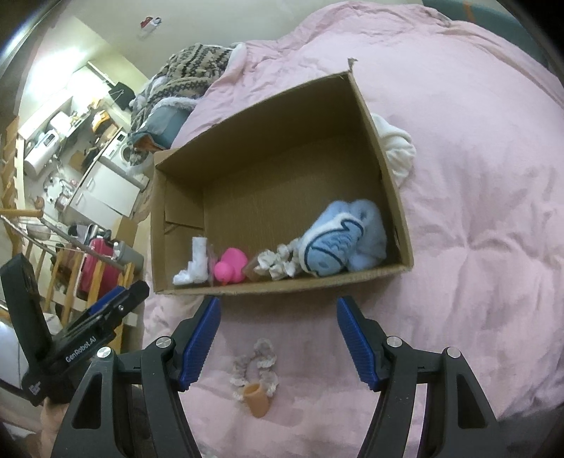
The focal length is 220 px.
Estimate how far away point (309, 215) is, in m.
0.262
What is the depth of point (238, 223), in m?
0.311
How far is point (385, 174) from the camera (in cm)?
14.6
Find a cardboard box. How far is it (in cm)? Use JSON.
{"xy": [251, 183], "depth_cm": 30.8}
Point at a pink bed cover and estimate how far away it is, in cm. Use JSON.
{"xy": [457, 183], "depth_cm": 19.4}
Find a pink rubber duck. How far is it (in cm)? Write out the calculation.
Location: (233, 260)
Edges: (220, 259), (244, 277)
Size in pixels = √((244 - 220)² + (277 - 259)²) = 30 px
Physical size ≈ 4.0 cm
Distance from the camera = focal length × physical size / size in pixels = 220 × 4.0 / 30 = 29.3 cm
